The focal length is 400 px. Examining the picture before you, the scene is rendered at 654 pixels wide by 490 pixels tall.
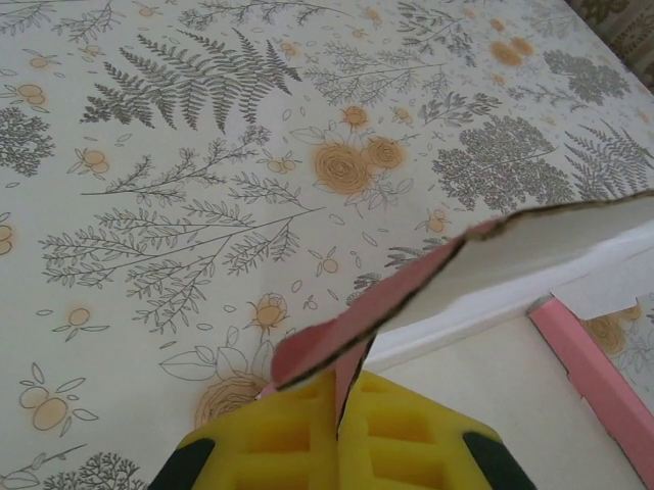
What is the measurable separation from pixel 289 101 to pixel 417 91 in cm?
12.4

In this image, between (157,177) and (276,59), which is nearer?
(157,177)

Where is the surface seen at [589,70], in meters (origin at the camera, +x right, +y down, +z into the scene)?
(0.314, -0.213, 0.479)

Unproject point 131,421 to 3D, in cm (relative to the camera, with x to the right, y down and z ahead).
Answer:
(-8.8, 7.7, 17.4)

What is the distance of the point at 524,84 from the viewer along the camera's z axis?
1.363 feet

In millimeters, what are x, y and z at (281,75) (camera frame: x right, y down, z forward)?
(-38, -132, 307)

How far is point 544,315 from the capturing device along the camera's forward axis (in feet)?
0.784

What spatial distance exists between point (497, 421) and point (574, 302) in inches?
3.19

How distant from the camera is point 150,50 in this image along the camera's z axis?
0.912 feet

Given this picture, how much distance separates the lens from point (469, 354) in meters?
0.242

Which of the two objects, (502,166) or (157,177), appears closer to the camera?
(157,177)

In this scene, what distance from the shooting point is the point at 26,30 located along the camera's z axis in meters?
0.253

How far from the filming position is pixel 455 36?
41.8cm

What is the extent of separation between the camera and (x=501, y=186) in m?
0.326

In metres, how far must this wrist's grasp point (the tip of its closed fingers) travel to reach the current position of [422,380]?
0.147

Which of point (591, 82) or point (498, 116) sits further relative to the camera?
point (591, 82)

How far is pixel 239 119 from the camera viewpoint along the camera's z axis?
0.273 metres

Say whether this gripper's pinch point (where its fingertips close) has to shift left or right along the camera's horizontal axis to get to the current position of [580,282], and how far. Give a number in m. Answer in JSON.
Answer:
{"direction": "right", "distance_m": 0.143}

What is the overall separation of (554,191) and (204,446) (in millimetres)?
364

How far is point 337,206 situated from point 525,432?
6.82 inches

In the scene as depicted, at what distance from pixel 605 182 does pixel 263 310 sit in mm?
353

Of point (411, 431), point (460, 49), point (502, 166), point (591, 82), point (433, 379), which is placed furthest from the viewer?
point (591, 82)

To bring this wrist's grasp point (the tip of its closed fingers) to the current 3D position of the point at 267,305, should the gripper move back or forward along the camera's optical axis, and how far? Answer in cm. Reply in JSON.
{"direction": "forward", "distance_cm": 12.4}

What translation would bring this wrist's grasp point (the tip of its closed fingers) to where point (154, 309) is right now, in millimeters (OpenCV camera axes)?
(-90, -2, 105)

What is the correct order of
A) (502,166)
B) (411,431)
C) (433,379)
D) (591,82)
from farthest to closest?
(591,82)
(502,166)
(433,379)
(411,431)

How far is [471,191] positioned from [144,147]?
0.771 ft

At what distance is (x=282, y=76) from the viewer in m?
0.307
